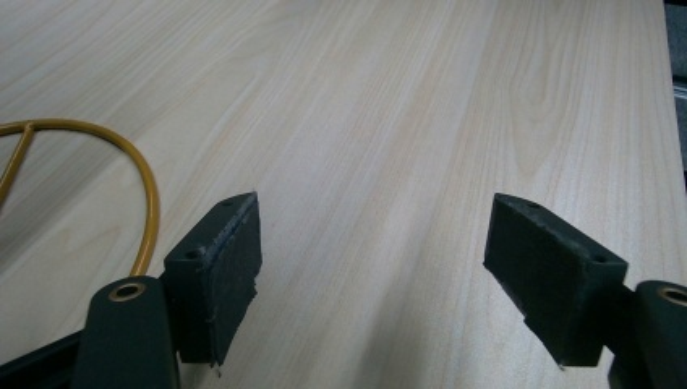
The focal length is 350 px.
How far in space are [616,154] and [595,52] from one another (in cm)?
8.3

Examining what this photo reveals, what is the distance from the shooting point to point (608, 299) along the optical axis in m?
0.068

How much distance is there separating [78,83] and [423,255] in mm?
228

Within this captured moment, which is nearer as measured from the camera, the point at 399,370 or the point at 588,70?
the point at 399,370

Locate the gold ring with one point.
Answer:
(122, 153)

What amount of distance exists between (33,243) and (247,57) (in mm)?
149

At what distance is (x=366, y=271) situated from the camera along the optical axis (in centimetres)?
14.6

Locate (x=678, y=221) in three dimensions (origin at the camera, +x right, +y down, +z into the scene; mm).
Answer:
(148, 12, 155)

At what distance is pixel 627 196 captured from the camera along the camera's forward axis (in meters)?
0.162

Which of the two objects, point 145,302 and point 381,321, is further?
point 381,321

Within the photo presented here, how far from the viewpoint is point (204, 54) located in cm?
22.6

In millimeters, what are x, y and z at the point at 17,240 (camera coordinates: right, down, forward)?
(-148, 21, 158)

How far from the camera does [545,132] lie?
0.602 ft

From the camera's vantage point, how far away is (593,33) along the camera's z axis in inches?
8.94

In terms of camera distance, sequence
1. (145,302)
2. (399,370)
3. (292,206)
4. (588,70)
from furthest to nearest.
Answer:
(588,70)
(292,206)
(399,370)
(145,302)

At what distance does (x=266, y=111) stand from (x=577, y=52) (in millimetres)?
194

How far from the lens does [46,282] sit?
0.147 m

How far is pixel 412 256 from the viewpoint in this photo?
14.9 cm
